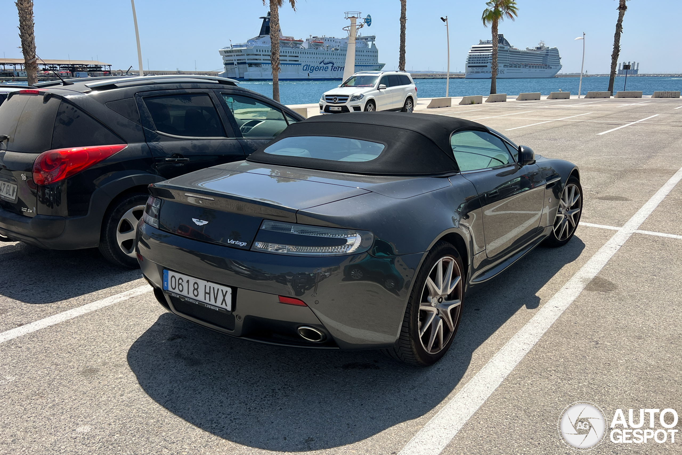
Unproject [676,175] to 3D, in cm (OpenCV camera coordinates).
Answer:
(588, -92, 916)

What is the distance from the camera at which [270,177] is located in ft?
10.3

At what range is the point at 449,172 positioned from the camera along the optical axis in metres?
3.38

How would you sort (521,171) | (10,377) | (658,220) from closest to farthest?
(10,377) → (521,171) → (658,220)

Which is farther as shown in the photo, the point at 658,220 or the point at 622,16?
the point at 622,16

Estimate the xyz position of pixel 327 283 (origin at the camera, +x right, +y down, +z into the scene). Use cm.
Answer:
(-6, 26, 245)

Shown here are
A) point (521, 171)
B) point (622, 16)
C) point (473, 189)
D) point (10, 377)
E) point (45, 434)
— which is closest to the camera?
point (45, 434)

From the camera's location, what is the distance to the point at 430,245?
279 centimetres

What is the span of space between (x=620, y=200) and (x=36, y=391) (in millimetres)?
7203

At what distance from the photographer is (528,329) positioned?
11.4 feet

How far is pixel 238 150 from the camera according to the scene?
519 cm

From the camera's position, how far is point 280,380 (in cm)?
288

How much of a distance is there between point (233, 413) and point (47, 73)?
49279 millimetres

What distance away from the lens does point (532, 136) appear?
14.9 m

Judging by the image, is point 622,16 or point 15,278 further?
point 622,16

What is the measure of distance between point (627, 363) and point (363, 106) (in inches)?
739

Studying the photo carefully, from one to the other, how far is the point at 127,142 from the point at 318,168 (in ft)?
6.73

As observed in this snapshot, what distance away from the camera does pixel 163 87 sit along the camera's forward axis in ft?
15.9

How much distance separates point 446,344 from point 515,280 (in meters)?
1.58

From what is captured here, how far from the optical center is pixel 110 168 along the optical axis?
14.0 feet

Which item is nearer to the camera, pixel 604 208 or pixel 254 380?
pixel 254 380

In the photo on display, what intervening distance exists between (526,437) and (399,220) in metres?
1.18

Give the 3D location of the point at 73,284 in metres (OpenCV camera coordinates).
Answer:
(-2.19, 0.46, 4.27)
